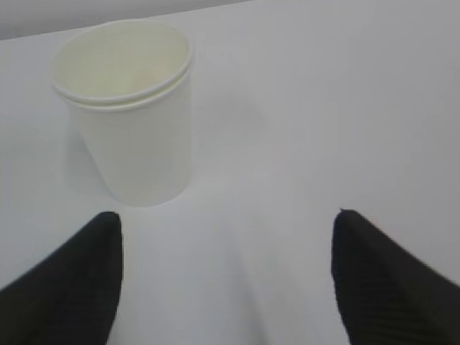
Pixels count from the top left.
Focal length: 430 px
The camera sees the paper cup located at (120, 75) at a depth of 246 mm.
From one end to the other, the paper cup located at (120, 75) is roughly 101 mm.
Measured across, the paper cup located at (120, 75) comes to 60 mm.
